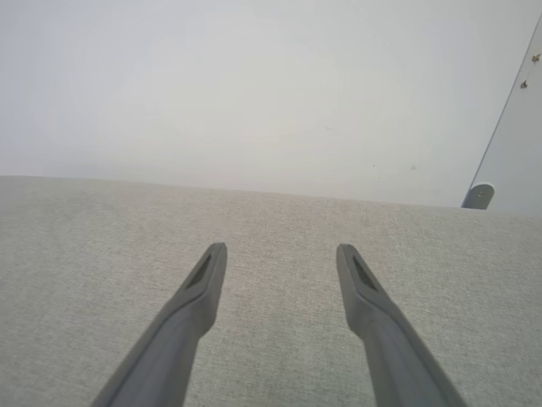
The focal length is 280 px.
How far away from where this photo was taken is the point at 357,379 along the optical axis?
170 millimetres

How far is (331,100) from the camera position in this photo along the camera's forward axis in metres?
0.444

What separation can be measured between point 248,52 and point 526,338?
46.0cm

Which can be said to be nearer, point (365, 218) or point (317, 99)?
point (365, 218)

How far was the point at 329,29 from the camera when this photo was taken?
1.259 feet

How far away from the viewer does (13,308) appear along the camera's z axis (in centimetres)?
22.6

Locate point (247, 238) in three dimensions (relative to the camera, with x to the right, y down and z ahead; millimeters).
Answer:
(-23, 34, 276)

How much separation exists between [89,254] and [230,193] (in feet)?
0.545

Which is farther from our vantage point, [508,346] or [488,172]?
[488,172]

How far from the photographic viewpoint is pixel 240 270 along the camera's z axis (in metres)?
0.242

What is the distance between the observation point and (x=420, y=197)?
0.516m

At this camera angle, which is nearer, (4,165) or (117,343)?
(117,343)

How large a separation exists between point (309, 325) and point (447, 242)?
0.547 ft

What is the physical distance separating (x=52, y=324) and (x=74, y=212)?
0.163m

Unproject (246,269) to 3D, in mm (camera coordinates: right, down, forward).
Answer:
(-21, 57, 243)

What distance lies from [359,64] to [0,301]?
493mm

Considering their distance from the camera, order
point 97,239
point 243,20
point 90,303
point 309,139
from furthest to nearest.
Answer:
point 309,139 → point 243,20 → point 97,239 → point 90,303

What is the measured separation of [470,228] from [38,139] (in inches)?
33.33

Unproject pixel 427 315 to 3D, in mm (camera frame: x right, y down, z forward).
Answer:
(115, 82, 201)

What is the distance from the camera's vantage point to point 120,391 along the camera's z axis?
0.057m

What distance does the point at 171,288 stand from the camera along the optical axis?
0.230m

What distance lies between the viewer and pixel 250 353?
0.186m

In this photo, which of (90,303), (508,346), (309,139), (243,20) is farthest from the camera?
(309,139)
